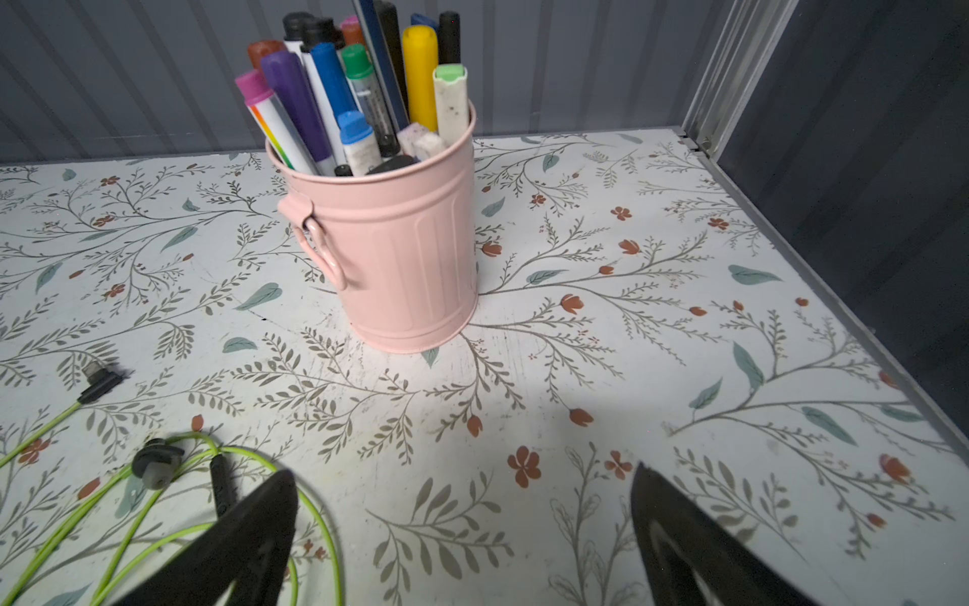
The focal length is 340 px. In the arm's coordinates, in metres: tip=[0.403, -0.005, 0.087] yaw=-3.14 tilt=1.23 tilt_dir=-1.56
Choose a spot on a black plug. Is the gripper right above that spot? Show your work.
Black plug: pixel (102, 380)
Spot straight below the gripper: (474, 546)
Gap right in the image ≈ -0.218 m
Gap up in the image ≈ 0.074 m
Image right, in the arm's axes = (cos(yaw), sin(yaw)) = (cos(-3.14), sin(-3.14)) = (-1.000, -0.002)
Image up, in the arm's axes = (-sin(yaw), cos(yaw)) = (0.002, -1.000)
Move = gap right × image right + gap up × image up = -0.218 × (-1.000, -0.002) + 0.074 × (0.002, -1.000) = (0.218, -0.074) m
Target = tip + move = (0.403, -0.005) + (0.218, -0.074) = (0.621, -0.079) m
Distance to move = √(0.218² + (-0.074)²) = 0.230 m
Lined up (within 0.02 m)? 0.230 ≥ 0.02, so no
